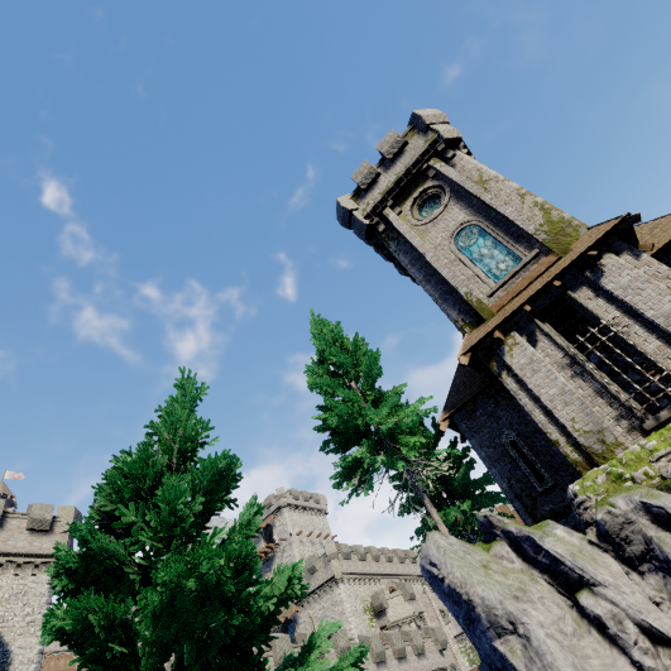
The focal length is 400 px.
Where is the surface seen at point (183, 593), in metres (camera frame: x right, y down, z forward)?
(-1.88, 3.20, 4.84)

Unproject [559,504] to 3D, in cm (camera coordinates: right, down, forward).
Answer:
(807, 614, 1468)

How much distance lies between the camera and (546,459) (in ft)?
51.0

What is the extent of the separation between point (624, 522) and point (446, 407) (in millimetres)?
9868

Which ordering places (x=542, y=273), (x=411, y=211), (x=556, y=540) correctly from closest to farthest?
(x=556, y=540)
(x=542, y=273)
(x=411, y=211)

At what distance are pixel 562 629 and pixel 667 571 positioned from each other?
248cm

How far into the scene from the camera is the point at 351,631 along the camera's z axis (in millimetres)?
42897

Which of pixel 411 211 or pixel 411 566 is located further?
pixel 411 566

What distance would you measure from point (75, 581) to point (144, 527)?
1101 mm

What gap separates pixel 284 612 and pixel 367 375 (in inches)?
1799

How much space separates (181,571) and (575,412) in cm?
1217

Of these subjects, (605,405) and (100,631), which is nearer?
(100,631)

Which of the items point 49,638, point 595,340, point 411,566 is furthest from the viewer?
point 411,566

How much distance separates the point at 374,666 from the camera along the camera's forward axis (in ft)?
102

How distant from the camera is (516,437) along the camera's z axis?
16474 millimetres

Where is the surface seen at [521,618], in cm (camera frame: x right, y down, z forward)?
(405, 620, 876)

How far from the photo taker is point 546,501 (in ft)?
49.2

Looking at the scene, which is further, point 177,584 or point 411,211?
point 411,211

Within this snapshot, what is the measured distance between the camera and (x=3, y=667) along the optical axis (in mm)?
21307

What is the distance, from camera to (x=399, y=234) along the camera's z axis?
22.1 m

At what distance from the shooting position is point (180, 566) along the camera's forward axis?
470 cm

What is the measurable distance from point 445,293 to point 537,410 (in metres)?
6.72

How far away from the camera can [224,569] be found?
4.98 m
